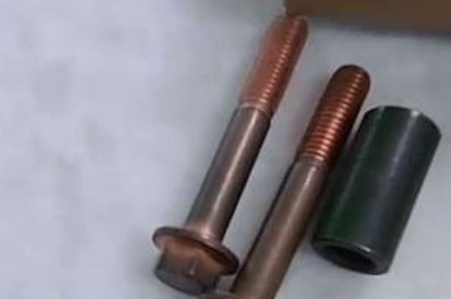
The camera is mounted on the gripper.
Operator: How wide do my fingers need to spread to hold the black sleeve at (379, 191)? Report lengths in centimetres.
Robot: Approximately 1.9cm
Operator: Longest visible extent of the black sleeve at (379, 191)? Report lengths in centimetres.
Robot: Approximately 3.7cm
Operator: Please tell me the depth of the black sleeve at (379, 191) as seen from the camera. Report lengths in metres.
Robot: Approximately 0.145m
